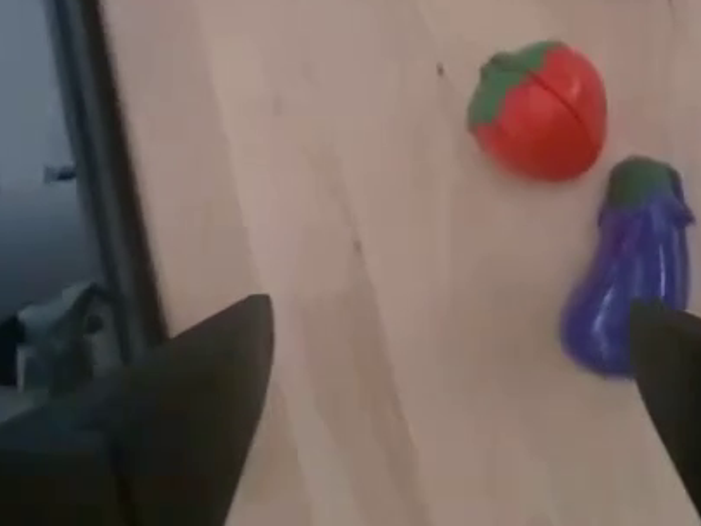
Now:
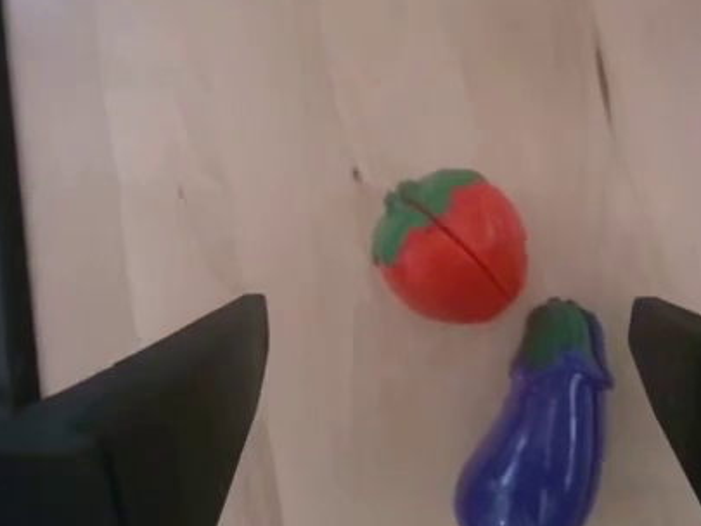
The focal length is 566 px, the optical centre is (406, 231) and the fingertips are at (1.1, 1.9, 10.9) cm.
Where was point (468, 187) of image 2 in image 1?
[558, 51]
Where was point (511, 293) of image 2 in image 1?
[596, 150]
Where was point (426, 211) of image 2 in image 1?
[524, 70]
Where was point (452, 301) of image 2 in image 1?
[545, 157]
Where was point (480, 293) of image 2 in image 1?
[572, 145]
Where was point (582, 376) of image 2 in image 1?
[667, 216]
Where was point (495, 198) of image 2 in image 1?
[581, 60]
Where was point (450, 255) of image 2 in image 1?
[547, 107]
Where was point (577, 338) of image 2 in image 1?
[659, 183]
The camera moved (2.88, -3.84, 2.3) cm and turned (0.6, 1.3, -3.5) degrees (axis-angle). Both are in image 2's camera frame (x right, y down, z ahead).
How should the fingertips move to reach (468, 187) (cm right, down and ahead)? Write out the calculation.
Match in image 1: (558, 51)
Lens distortion: small
With the camera's turn undone = (558, 51) rotated by (-0.6, -1.3, 3.5) degrees = (554, 68)
Parallax in y = 68 − 187 = -119 px
Pixels from centre = 68 − 231 = -163 px
Depth = (focal length × move down − pixels from centre × move ahead) / parallax = (566 × (-3.84) − (-163) × 2.3) / (-119) = (-2173.44 − (-374.9)) / (-119) = -1798.54 / (-119) = 15.1 cm
Right of the camera = (x − centre x) × depth / focal length = (468 − 406) × 15.1 / 566 = 1.7 cm
Down from the camera = (y − centre y) × depth / focal length = (187 − 231) × 15.1 / 566 = -1.2 cm
From the fingertips = (right, down, depth) − fingertips = (1.7, -1.2, 15.1) − (1.1, 1.9, 10.9) = (0.6, -3.1, 4.2) cm
Between the fingers? no
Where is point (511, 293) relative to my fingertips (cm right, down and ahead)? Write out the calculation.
Match in image 1: (596, 150)
Lens distortion: small
With the camera's turn undone = (596, 150) rotated by (-0.6, -1.3, 3.5) degrees = (586, 168)
Parallax in y = 168 − 293 = -125 px
Pixels from centre = 168 − 231 = -63 px
Depth = (focal length × move down − pixels from centre × move ahead) / parallax = (566 × (-3.84) − (-63) × 2.3) / (-125) = (-2173.44 − (-144.9)) / (-125) = -2028.54 / (-125) = 16.2 cm
Right of the camera = (x − centre x) × depth / focal length = (511 − 406) × 16.2 / 566 = 3.0 cm
Down from the camera = (y − centre y) × depth / focal length = (293 − 231) × 16.2 / 566 = 1.8 cm
From the fingertips = (right, down, depth) − fingertips = (3.0, 1.8, 16.2) − (1.1, 1.9, 10.9) = (1.9, -0.1, 5.3) cm
Between the fingers? no
